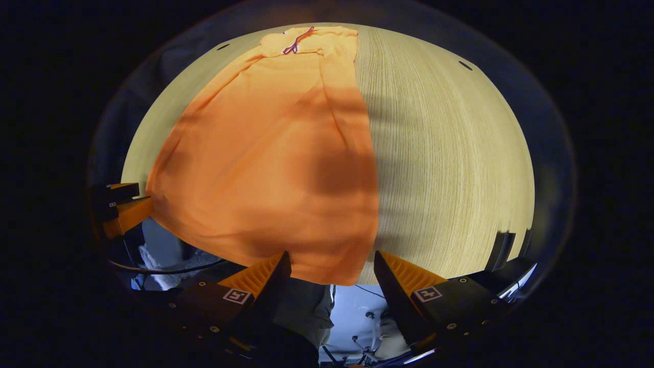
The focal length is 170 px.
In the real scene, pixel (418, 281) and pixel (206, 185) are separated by 223 millimeters, point to point.
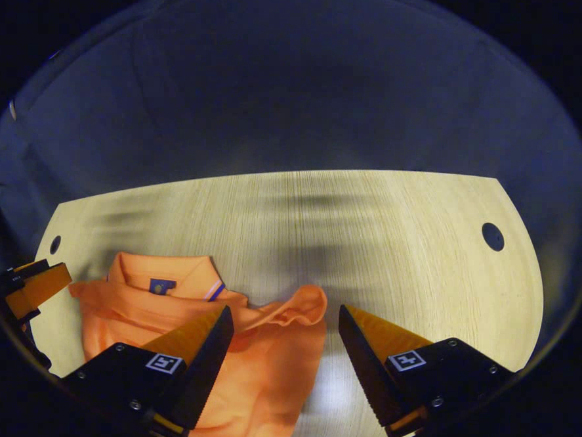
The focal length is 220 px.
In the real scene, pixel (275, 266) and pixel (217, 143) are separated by 177 millimeters, point to point.
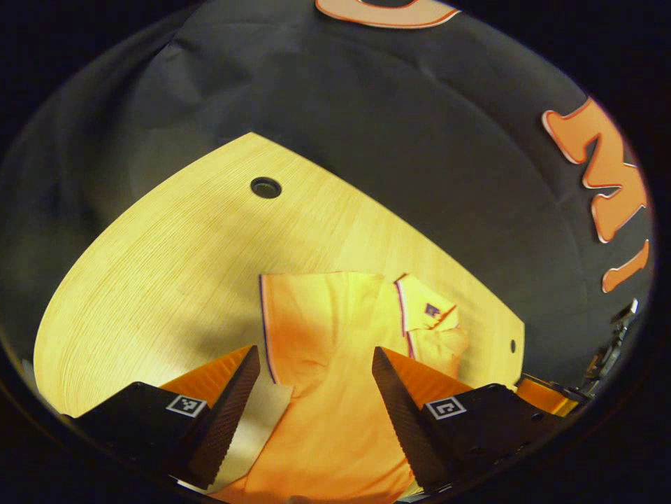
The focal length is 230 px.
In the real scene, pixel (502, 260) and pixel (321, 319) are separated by 477 millimeters, point to point.
